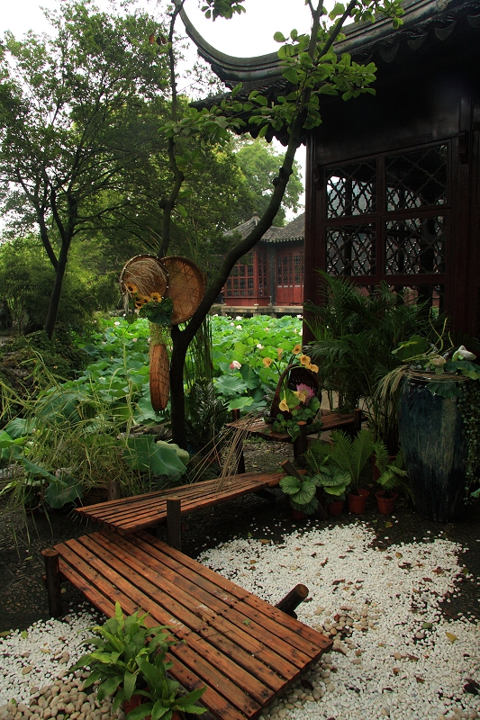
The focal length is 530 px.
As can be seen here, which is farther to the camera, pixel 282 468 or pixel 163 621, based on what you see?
pixel 282 468

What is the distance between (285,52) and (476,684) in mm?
2998

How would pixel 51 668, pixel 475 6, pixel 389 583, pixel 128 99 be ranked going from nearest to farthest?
pixel 51 668
pixel 389 583
pixel 475 6
pixel 128 99

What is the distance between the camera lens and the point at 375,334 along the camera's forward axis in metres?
3.81

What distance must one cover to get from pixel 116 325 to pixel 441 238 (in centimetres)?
955

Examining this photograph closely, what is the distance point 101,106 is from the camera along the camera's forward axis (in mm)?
9203

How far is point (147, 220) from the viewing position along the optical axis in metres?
9.58

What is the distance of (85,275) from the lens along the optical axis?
11391 mm

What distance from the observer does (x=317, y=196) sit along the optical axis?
4707 millimetres

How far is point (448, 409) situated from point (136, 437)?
185 cm

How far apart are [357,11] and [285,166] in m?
0.91

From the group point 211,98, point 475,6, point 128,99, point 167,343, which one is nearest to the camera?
point 475,6

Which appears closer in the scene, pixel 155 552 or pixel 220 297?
pixel 155 552

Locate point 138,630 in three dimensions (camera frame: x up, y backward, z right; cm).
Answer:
(-91, -176, -34)

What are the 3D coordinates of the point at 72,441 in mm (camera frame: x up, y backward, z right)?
(-503, -3240, -1033)

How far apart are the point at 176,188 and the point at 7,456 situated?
213 cm

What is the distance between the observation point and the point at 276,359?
259 inches

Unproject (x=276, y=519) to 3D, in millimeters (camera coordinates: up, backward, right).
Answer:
(-985, -3238, 228)

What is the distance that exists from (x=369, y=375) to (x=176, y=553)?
2052mm

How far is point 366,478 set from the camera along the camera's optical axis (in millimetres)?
3758

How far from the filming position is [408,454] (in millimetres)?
3070

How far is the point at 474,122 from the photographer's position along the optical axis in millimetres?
3684
